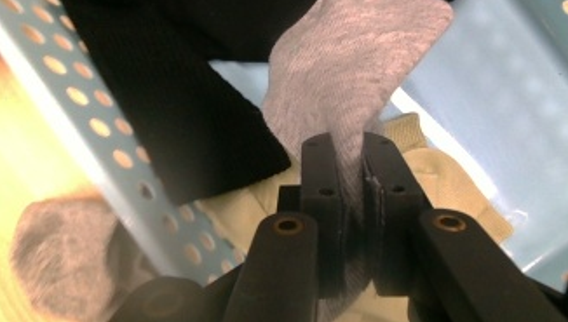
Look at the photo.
> Range to the spot at pixel column 114, row 127? Tell me briefly.
About 155 millimeters from the camera.
> Work out whether the spot at pixel column 441, row 288 or the spot at pixel column 344, row 157 is the more distant one. Tell me briefly.
The spot at pixel column 344, row 157, by depth.
> Compute the depth difference, the spot at pixel column 81, row 293 minus the spot at pixel column 119, row 105. Tell me briefly.
40 millimeters, approximately.
> How far into the scene is the spot at pixel column 49, row 65, counting from the camera? Tell me briefly.
Depth: 146 millimeters.
> What's the camera's distance to the spot at pixel column 532, row 197? Answer in a sentence.
I'd estimate 195 millimeters.
